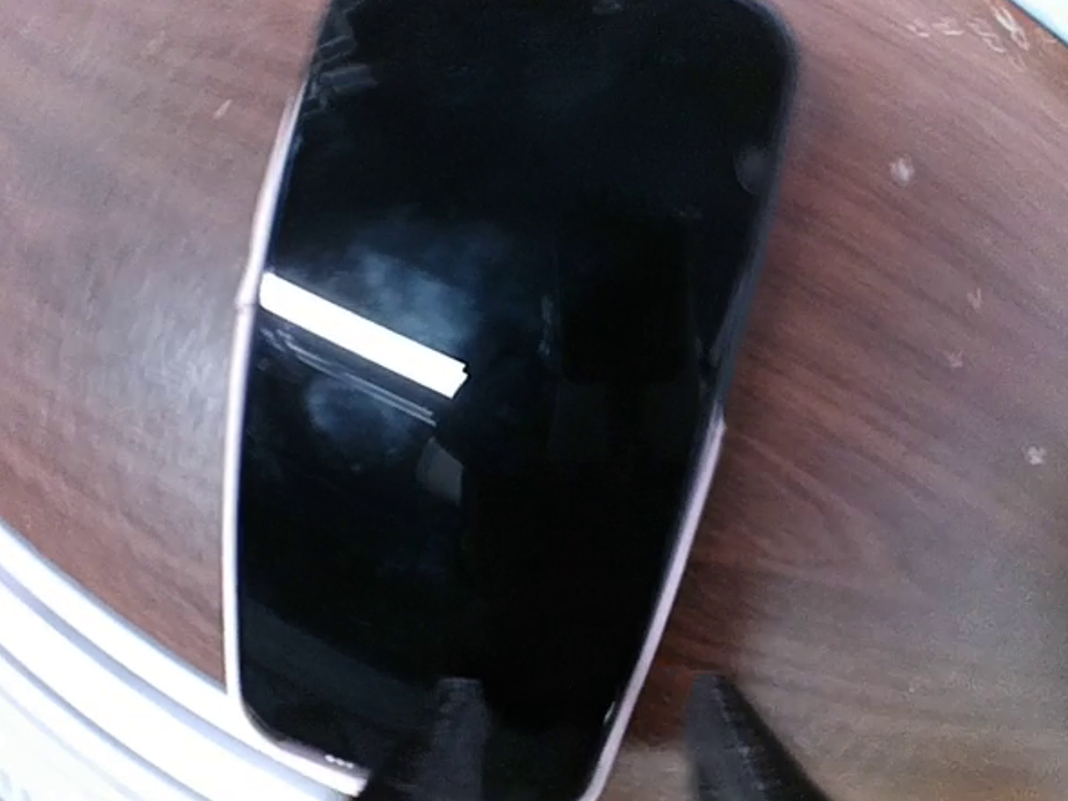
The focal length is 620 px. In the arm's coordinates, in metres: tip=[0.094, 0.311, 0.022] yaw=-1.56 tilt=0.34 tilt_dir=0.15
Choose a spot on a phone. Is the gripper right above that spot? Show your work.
Phone: at (512, 221)
Where the gripper would land: (581, 702)
Error right in the picture: about -0.008 m
Error up in the picture: about 0.077 m
Picture right, in the arm's axes = (cos(yaw), sin(yaw)) = (cos(-1.56), sin(-1.56)) = (0.011, -1.000)
Picture up, in the arm's axes = (-sin(yaw), cos(yaw)) = (1.000, 0.011)
Move = error right * picture right + error up * picture up = -0.008 * (0.011, -1.000) + 0.077 * (1.000, 0.011) = (0.077, 0.009) m
New position = tip + move = (0.094, 0.311) + (0.077, 0.009) = (0.171, 0.320) m
Length of the move = sqrt(0.077^2 + 0.009^2) = 0.078 m
Lined up (within 0.02 m)? 0.078 >= 0.02, so no
